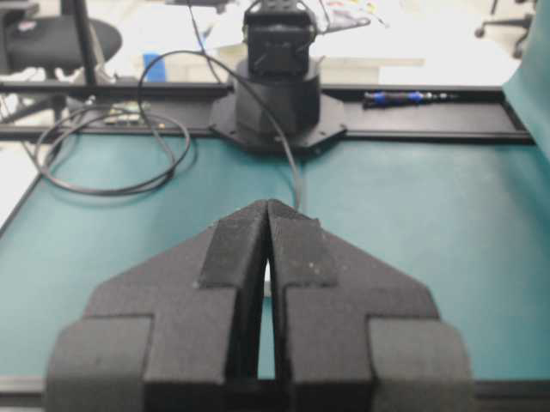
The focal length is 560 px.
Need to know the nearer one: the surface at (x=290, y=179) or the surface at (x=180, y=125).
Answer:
the surface at (x=290, y=179)
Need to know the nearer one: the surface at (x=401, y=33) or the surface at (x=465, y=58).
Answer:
the surface at (x=401, y=33)
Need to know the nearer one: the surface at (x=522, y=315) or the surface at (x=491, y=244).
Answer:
the surface at (x=522, y=315)
